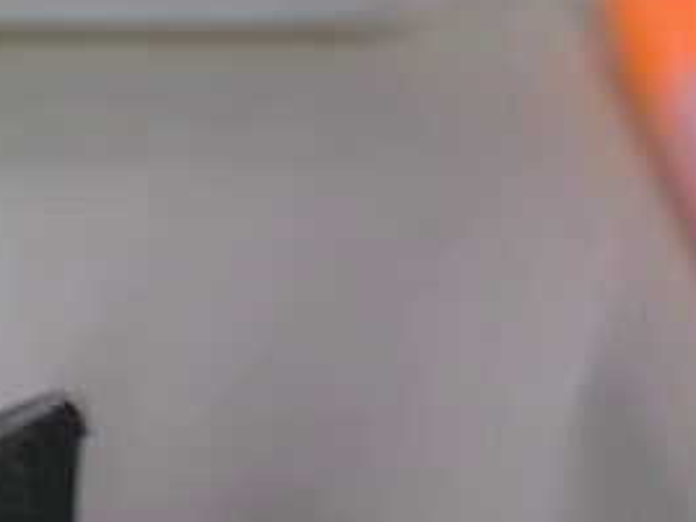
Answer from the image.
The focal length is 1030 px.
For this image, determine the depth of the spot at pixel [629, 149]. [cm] 18.0 centimetres
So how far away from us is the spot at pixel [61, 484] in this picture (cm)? 9.2 centimetres
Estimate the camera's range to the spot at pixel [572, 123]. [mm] 182 millimetres
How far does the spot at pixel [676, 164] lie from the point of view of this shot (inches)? 6.8 inches
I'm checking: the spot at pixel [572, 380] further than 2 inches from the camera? yes
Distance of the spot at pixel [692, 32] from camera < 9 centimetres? no
